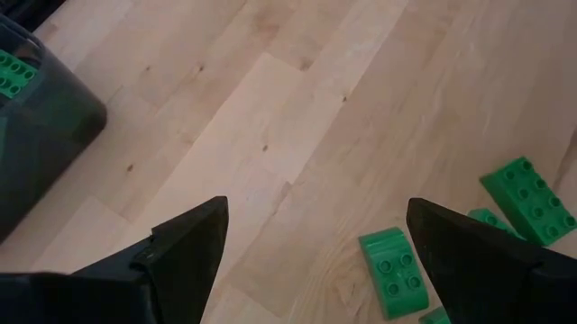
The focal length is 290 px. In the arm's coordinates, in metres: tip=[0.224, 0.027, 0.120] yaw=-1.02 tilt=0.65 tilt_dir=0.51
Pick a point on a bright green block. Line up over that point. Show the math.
Bright green block: pixel (16, 72)
Going straight down, the gripper lands at: (298, 237)
Gap right in the image ≈ -0.240 m
Gap up in the image ≈ 0.135 m
Image right, in the arm's axes = (cos(yaw), sin(yaw)) = (cos(-1.02), sin(-1.02)) = (0.523, -0.852)
Image up, in the arm's axes = (-sin(yaw), cos(yaw)) = (0.852, 0.523)
Move = gap right · image right + gap up · image up = -0.240 · (0.523, -0.852) + 0.135 · (0.852, 0.523) = (-0.010, 0.275) m
Goal = tip + move = (0.224, 0.027) + (-0.010, 0.275) = (0.214, 0.302) m
Distance to move = √((-0.010)² + 0.275²) = 0.275 m
Lined up before the move (within 0.02 m)? 0.275 ≥ 0.02, so no
